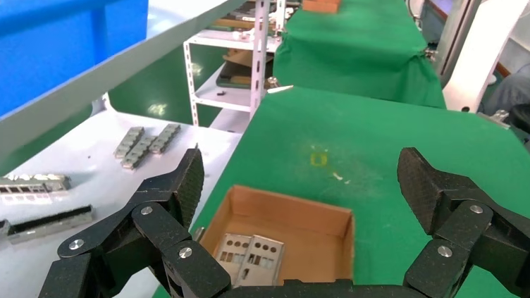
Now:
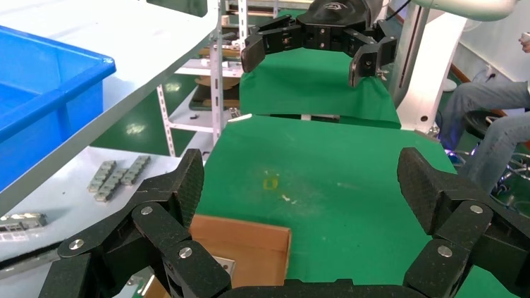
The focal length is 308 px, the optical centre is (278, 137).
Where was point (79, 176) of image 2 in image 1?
[105, 141]
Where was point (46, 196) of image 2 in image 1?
[70, 158]
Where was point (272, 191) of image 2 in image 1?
[321, 168]
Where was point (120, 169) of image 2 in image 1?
[149, 136]
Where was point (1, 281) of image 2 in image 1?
[21, 244]
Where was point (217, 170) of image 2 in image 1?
[258, 141]
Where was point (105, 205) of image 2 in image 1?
[132, 173]
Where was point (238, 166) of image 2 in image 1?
[281, 138]
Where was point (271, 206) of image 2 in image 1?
[322, 184]
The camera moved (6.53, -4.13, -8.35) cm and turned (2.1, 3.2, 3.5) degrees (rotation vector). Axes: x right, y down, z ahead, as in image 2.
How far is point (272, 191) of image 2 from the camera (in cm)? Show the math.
Same point in image 1: (321, 168)
Lens distortion: small
Without the rotation = (321, 168) rotated by (-2.1, -3.2, -3.5) degrees = (306, 177)
Disparity in x = 306 - 272 = 34 px
Pixels from centre = 306 - 278 = 28 px
Depth = (focal length * move right - pixels from centre * move ahead) / disparity = (308 * 6.53 - 28 * (-8.35)) / 34 = (2011.24 - (-233.8)) / 34 = 2245.04 / 34 = 66.0 cm
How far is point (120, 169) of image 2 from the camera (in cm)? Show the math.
Same point in image 1: (149, 136)
Lens distortion: small
Without the rotation = (149, 136) rotated by (-2.1, -3.2, -3.5) degrees = (129, 156)
Disparity in y = 156 - 169 = -13 px
Pixels from centre = 156 - 137 = 19 px
Depth = (focal length * move down - pixels from centre * move ahead) / disparity = (308 * (-4.13) - 19 * (-8.35)) / (-13) = (-1272.04 - (-158.65)) / (-13) = -1113.39 / (-13) = 85.6 cm
